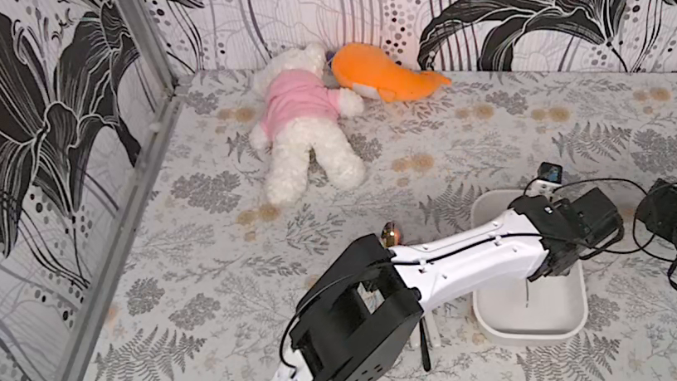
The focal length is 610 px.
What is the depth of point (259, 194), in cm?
106.2
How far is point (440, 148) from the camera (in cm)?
113.6
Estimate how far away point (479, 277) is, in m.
0.60
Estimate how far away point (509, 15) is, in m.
1.17
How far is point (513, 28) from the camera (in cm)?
119.6
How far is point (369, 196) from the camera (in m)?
1.06
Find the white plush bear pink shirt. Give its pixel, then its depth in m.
(300, 116), 1.047 m
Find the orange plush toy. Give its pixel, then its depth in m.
(363, 66), 1.169 m
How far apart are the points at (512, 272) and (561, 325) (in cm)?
35.7
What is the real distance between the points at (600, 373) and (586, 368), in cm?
1.9
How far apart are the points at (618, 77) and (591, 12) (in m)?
0.16
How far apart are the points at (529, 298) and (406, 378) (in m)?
0.21
